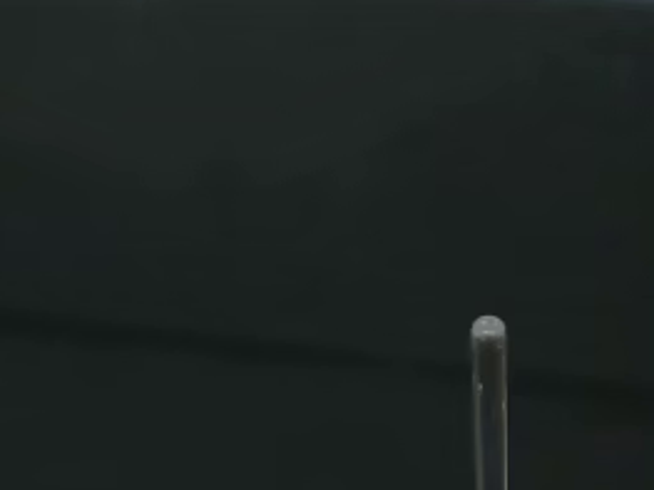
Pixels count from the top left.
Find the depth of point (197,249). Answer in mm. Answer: Its depth is about 733 mm.
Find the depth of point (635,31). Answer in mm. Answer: Its depth is about 883 mm.
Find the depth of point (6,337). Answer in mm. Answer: Its depth is about 689 mm.
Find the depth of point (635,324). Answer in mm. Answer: Its depth is about 696 mm.
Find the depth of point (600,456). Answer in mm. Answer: Its depth is about 634 mm.
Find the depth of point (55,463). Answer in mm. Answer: Its depth is about 633 mm.
